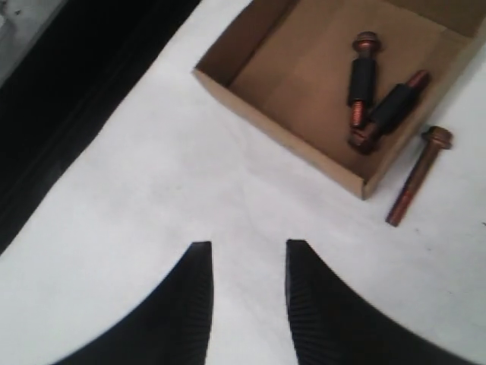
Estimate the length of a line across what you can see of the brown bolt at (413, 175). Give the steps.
Actual span ≈ 5.7 cm
Opposite edges: (396, 201), (444, 129)
Span in the image = √((444 − 396)² + (201 − 129)²) = 87 px
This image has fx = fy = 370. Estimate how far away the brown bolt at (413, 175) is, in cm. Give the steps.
Distance from the camera = focal length × actual span / span in the image = 370 × 5.7 / 87 = 24.2 cm
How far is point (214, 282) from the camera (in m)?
0.287
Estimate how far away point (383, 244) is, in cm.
25.9
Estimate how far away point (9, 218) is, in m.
0.366
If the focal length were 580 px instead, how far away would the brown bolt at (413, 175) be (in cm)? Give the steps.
Distance from the camera = focal length × actual span / span in the image = 580 × 5.7 / 87 = 38.0 cm
